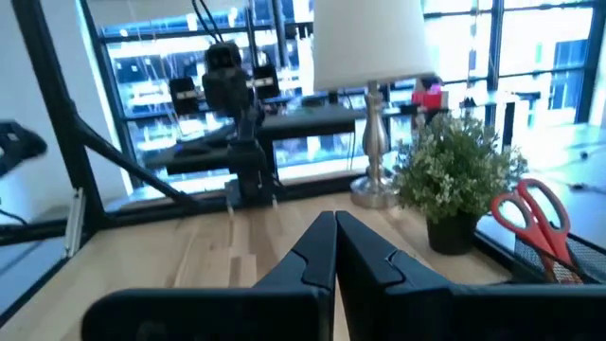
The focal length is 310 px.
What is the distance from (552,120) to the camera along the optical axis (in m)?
4.029

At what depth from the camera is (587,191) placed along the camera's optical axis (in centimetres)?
245.9

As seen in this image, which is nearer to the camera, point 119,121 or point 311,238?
point 311,238

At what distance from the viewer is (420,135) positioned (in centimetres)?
45.0

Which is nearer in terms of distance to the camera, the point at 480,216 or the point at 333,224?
the point at 333,224

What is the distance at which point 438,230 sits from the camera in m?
0.477

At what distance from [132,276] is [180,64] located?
3.230m

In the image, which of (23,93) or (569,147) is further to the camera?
(569,147)

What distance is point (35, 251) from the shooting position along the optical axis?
24.47 inches

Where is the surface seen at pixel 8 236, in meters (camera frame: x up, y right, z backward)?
(-0.144, -0.666, -0.674)

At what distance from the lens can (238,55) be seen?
578 mm

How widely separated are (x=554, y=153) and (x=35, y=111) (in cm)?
497.4

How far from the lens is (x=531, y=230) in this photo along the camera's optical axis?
330mm

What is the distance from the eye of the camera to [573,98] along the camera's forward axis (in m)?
3.985

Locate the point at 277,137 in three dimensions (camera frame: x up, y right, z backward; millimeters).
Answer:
(113, -104, -1040)

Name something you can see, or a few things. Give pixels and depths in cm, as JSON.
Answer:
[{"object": "scissors", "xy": [535, 216], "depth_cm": 34.2}]

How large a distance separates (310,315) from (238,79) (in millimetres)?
537

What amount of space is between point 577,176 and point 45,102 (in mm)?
3682
